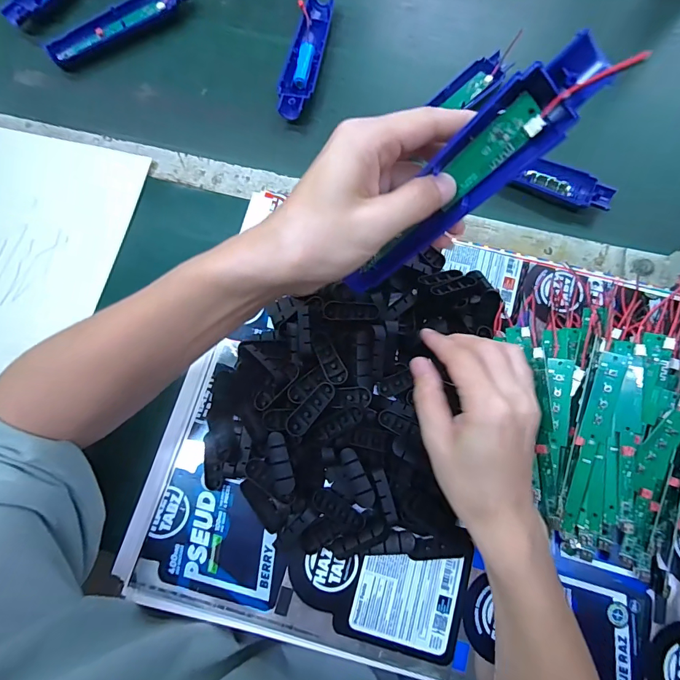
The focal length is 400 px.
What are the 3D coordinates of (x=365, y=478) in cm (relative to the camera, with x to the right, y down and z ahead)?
(2.1, 11.2, 31.6)

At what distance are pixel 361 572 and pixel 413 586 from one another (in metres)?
0.043

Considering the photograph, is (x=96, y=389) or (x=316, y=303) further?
(x=316, y=303)

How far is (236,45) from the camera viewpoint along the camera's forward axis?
0.486m

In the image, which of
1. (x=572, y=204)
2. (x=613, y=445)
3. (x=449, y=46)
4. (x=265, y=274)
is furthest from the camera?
(x=449, y=46)

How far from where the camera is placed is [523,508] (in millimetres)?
252

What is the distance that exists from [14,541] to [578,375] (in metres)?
0.389

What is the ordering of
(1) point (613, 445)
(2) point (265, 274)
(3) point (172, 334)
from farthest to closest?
(1) point (613, 445), (3) point (172, 334), (2) point (265, 274)

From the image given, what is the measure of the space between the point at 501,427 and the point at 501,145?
16.3 centimetres

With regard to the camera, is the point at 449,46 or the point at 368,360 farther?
the point at 449,46

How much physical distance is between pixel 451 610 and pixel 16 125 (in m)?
0.640

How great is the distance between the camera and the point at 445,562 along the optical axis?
1.045 ft

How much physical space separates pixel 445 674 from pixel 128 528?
0.931ft

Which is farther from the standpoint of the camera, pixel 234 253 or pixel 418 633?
pixel 418 633

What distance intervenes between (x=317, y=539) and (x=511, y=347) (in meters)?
0.217

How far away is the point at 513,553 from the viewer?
0.247 metres

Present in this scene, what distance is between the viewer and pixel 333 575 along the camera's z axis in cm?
31.9

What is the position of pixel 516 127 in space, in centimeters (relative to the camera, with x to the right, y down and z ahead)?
(9.4, -11.3, 21.2)

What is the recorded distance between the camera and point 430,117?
211mm

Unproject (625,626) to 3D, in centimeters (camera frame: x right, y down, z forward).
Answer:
(22.7, 22.8, 30.0)

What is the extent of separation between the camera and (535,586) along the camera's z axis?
0.245 m

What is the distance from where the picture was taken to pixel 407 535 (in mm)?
311

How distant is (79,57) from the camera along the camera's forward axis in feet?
1.590
